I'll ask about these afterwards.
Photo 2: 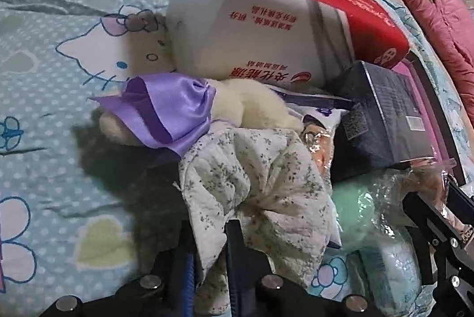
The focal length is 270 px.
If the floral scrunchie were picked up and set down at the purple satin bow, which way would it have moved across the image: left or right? left
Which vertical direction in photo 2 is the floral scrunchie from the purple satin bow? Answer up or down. down
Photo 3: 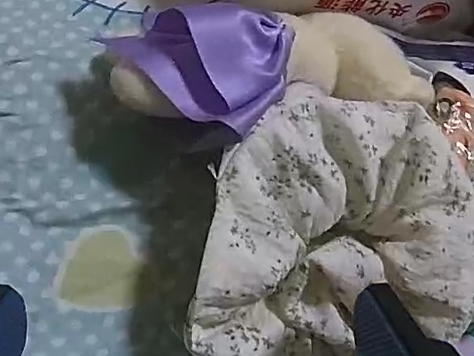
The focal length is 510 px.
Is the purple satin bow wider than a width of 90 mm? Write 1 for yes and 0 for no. 0
